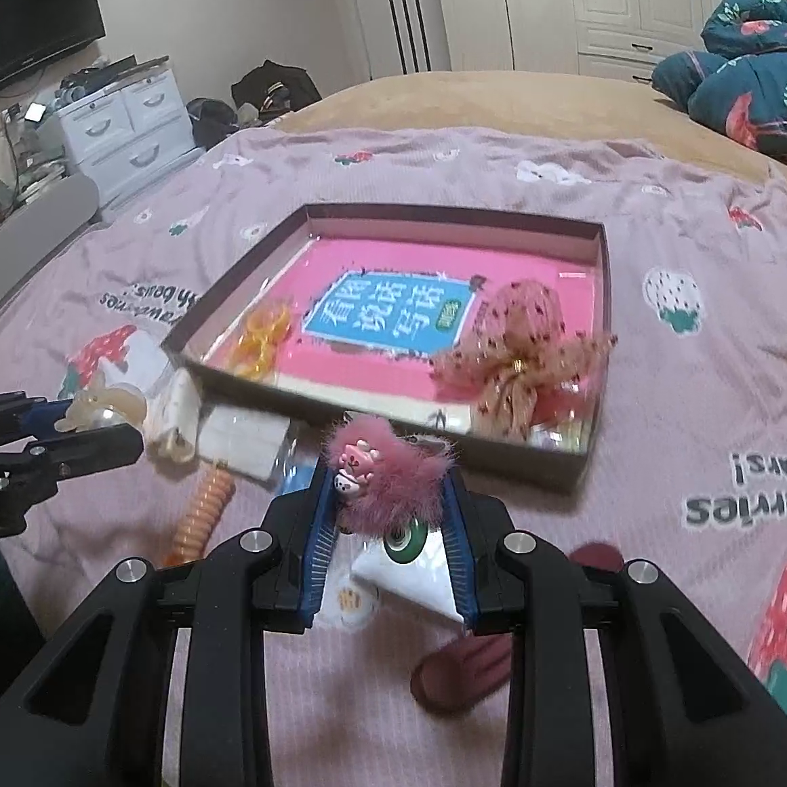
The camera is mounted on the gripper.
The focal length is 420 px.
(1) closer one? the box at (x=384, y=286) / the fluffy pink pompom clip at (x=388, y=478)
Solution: fluffy pink pompom clip
